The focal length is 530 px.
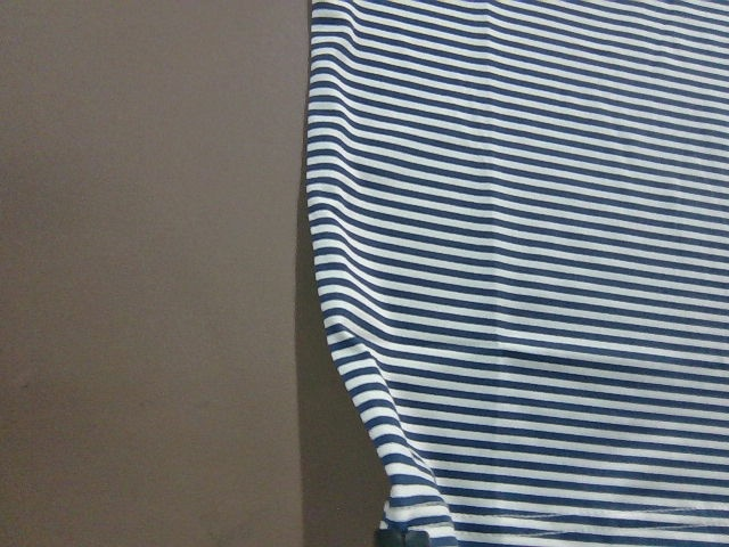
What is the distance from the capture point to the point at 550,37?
10.06 inches

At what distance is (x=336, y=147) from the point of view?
8.79 inches

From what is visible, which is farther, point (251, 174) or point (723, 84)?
point (723, 84)

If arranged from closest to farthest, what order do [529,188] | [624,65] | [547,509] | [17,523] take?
1. [17,523]
2. [547,509]
3. [529,188]
4. [624,65]

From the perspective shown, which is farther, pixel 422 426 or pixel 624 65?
pixel 624 65

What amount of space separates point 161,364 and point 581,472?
0.569 feet

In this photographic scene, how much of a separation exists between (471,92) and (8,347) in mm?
215

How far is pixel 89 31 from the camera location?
217 millimetres

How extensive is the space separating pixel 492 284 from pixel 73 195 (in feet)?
0.565

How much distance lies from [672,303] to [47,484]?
264 mm

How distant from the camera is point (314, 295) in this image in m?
0.213

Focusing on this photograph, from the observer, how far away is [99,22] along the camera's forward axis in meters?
0.218

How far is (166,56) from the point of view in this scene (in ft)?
0.724

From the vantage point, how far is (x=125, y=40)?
21.9 cm

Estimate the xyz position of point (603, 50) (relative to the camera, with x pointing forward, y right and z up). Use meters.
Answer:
(0.260, 0.117, 0.111)

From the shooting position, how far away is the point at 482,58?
0.810ft

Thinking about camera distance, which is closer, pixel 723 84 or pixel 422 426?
pixel 422 426

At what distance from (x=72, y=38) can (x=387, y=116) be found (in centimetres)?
13.3

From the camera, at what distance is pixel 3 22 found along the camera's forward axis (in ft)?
0.694

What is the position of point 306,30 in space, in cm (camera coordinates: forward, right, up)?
(23.3, -2.6, 10.9)

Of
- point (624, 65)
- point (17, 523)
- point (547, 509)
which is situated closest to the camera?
point (17, 523)

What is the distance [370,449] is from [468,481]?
0.041 meters

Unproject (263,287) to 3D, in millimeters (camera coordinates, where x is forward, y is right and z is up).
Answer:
(211, -40, -4)
